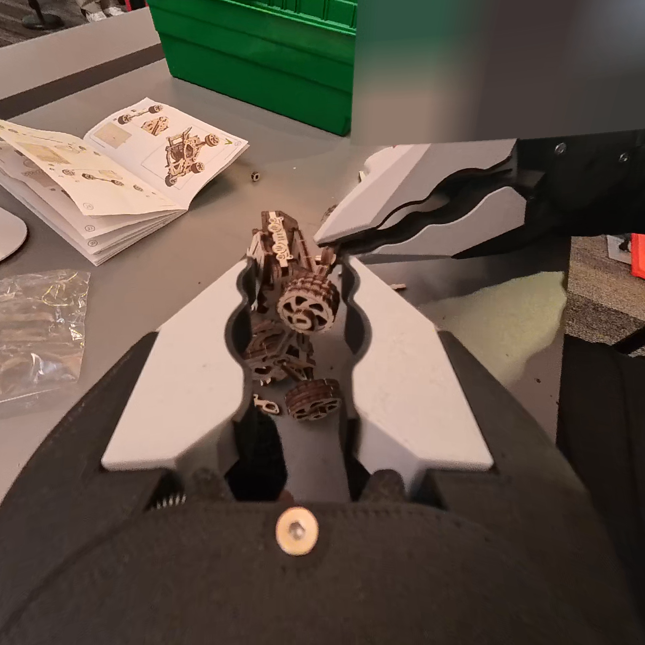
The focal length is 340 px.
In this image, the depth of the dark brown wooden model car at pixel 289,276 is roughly 130 millimetres.
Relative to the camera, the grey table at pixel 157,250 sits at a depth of 260 millimetres.
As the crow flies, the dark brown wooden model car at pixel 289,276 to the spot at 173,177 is 234 millimetres.
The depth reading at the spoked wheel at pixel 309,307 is 126 millimetres.
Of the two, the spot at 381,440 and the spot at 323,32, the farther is the spot at 323,32.
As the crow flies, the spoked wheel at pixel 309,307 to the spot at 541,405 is 188 millimetres.
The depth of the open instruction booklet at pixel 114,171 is 276 millimetres.
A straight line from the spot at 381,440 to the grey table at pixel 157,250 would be 252 millimetres long.
